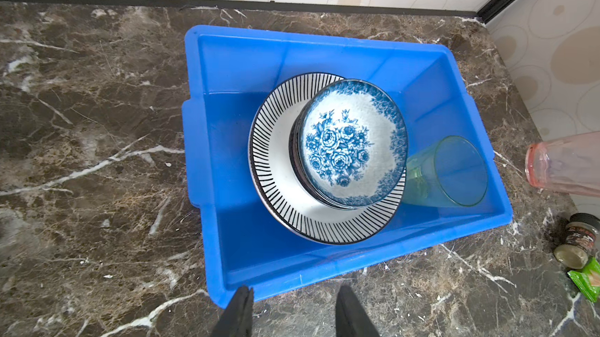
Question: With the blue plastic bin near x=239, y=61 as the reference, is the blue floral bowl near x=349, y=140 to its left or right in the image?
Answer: right

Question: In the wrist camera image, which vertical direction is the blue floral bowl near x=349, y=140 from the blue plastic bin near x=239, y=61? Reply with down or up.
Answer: down

